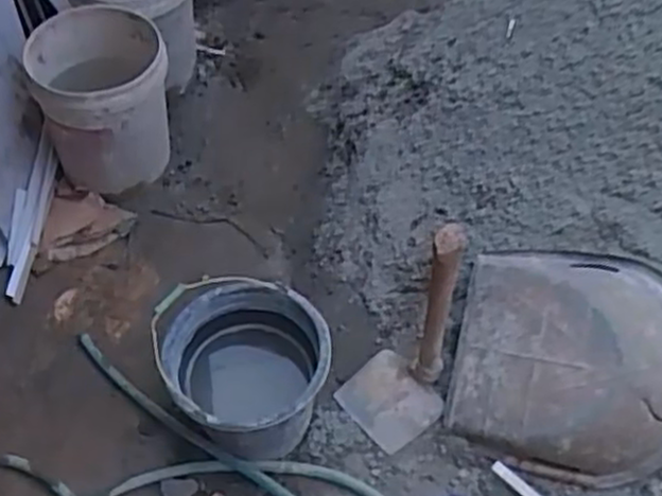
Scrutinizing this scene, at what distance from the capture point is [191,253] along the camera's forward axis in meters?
1.781

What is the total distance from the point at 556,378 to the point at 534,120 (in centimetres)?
50.0

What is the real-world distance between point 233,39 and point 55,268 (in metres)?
0.812

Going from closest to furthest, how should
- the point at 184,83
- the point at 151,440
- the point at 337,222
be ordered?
the point at 151,440 → the point at 337,222 → the point at 184,83

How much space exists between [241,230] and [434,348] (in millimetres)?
593

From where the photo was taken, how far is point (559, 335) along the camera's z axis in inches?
55.30

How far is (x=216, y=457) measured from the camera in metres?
1.440

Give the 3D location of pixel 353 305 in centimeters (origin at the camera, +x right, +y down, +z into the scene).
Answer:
(4.4, 12.0, 163.1)

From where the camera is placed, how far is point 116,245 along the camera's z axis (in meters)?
1.752

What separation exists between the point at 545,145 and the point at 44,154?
1.100m

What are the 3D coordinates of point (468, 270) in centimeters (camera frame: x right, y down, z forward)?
(25.9, 4.5, 156.0)

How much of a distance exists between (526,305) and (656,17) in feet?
1.795

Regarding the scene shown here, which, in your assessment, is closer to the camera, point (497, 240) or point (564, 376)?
point (564, 376)

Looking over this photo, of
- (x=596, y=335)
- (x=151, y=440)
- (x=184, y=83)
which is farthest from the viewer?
(x=184, y=83)

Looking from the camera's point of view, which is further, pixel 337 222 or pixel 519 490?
pixel 337 222

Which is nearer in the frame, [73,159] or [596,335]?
[596,335]

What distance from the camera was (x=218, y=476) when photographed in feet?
4.659

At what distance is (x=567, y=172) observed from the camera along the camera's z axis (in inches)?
59.41

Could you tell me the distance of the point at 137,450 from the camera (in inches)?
59.25

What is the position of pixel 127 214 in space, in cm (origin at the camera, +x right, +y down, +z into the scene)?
(-47.3, -7.9, 178.6)

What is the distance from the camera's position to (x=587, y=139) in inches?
59.17

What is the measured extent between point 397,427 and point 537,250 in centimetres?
41.9

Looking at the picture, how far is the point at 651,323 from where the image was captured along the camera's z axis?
53.29 inches
